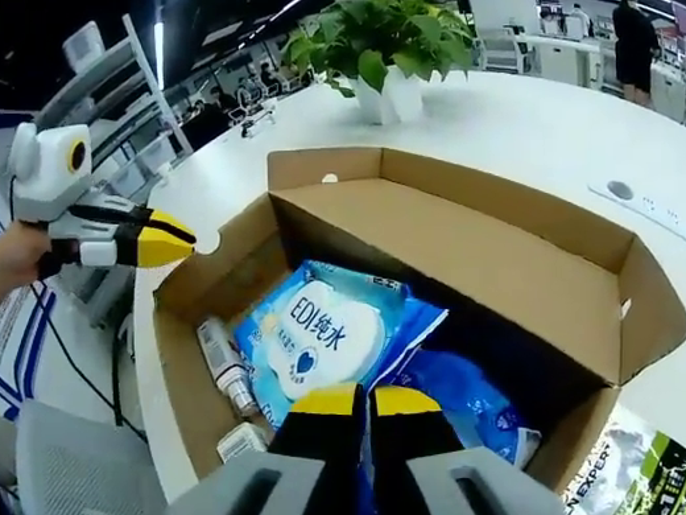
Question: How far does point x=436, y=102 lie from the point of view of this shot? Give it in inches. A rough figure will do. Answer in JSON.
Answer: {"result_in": 22}

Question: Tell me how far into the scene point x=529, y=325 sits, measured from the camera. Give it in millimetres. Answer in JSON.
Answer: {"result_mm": 92}

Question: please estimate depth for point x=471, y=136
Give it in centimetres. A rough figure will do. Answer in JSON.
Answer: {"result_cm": 39}

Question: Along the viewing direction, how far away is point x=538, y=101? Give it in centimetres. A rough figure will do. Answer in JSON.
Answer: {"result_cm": 45}

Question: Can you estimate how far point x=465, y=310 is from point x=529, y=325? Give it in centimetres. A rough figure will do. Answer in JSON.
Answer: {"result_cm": 3}

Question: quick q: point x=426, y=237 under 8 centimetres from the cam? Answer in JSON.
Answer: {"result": false}

